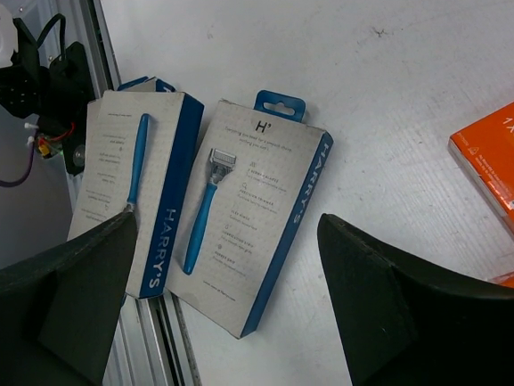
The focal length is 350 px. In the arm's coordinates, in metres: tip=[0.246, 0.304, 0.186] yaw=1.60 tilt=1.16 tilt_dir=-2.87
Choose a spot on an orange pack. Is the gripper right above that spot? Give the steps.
Orange pack: at (483, 147)
Where the gripper would land: (323, 234)
Error right in the picture ≈ 0.120 m
Error up in the picture ≈ 0.057 m
Picture right, in the arm's axes = (cos(yaw), sin(yaw)) = (cos(1.60), sin(1.60)) = (-0.029, 1.000)
Picture up, in the arm's axes = (-sin(yaw), cos(yaw)) = (-1.000, -0.029)
Move = error right · picture right + error up · picture up = 0.120 · (-0.029, 1.000) + 0.057 · (-1.000, -0.029) = (-0.060, 0.118) m
Target = tip + move = (0.246, 0.304) + (-0.060, 0.118) = (0.186, 0.422) m
Distance to move = √((-0.060)² + 0.118²) = 0.132 m
Lined up (within 0.02 m)? 0.132 ≥ 0.02, so no
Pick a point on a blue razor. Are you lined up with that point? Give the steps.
Blue razor: at (222, 160)
Where the gripper would land: (323, 234)
Error right in the picture ≈ -0.081 m
Error up in the picture ≈ 0.067 m
Picture right, in the arm's axes = (cos(yaw), sin(yaw)) = (cos(1.60), sin(1.60)) = (-0.029, 1.000)
Picture up, in the arm's axes = (-sin(yaw), cos(yaw)) = (-1.000, -0.029)
Move = error right · picture right + error up · picture up = -0.081 · (-0.029, 1.000) + 0.067 · (-1.000, -0.029) = (-0.065, -0.083) m
Target = tip + move = (0.246, 0.304) + (-0.065, -0.083) = (0.181, 0.221) m
Distance to move = √((-0.065)² + (-0.083)²) = 0.105 m
Lined up (within 0.02 m)? 0.105 ≥ 0.02, so no
